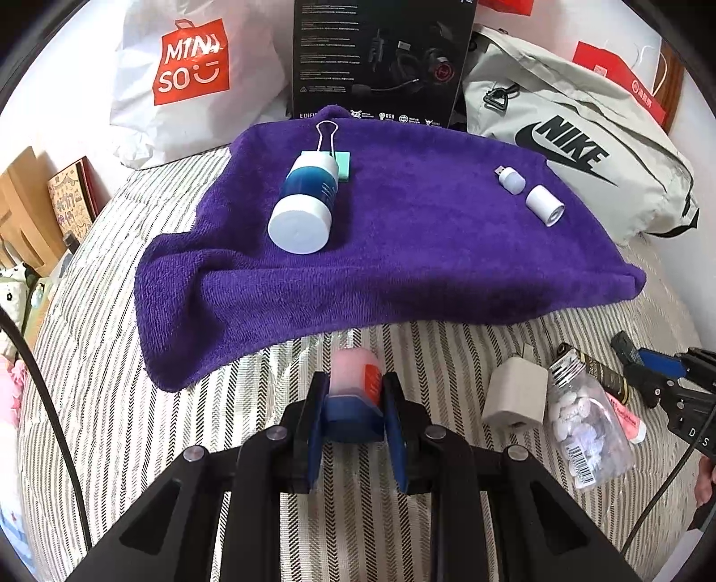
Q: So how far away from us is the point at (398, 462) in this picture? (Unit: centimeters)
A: 7.4 cm.
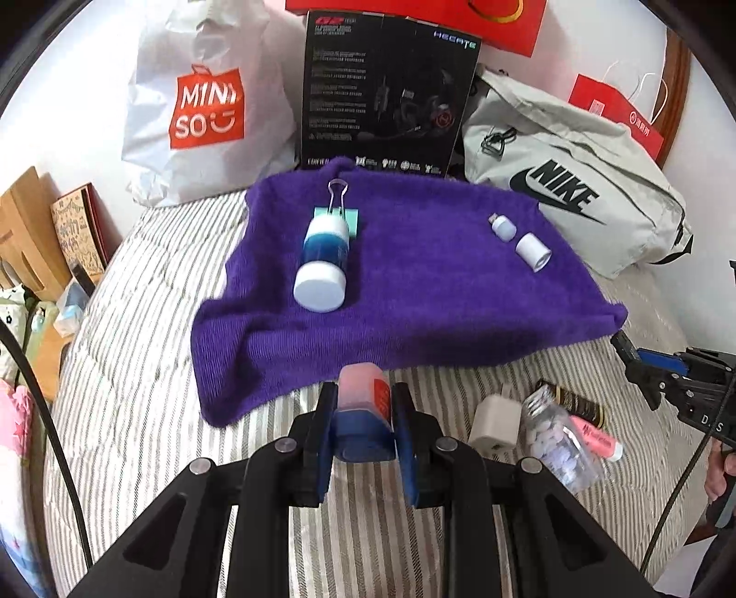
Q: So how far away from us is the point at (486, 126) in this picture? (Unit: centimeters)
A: 30.6 cm.
